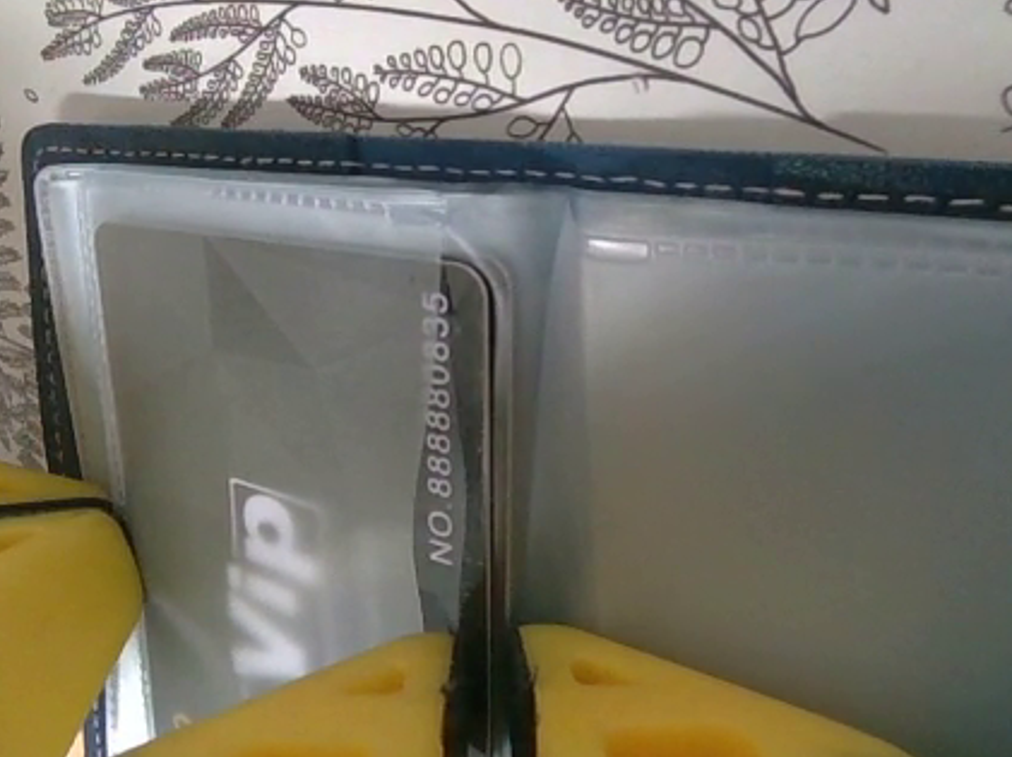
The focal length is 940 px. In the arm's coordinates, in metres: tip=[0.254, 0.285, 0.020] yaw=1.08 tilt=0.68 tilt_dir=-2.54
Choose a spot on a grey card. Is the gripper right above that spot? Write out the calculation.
Grey card: pixel (301, 460)
Spot straight below the gripper: (503, 659)
Gap right in the picture ≈ -0.028 m
Gap up in the picture ≈ 0.017 m
Picture right, in the arm's axes = (cos(yaw), sin(yaw)) = (cos(1.08), sin(1.08)) = (0.471, 0.882)
Picture up, in the arm's axes = (-sin(yaw), cos(yaw)) = (-0.882, 0.471)
Move = gap right × picture right + gap up × picture up = -0.028 × (0.471, 0.882) + 0.017 × (-0.882, 0.471) = (-0.028, -0.017) m
New position = tip + move = (0.254, 0.285) + (-0.028, -0.017) = (0.226, 0.268) m
Length of the move = √((-0.028)² + (-0.017)²) = 0.033 m
Lined up (within 0.02 m)? 0.033 ≥ 0.02, so no
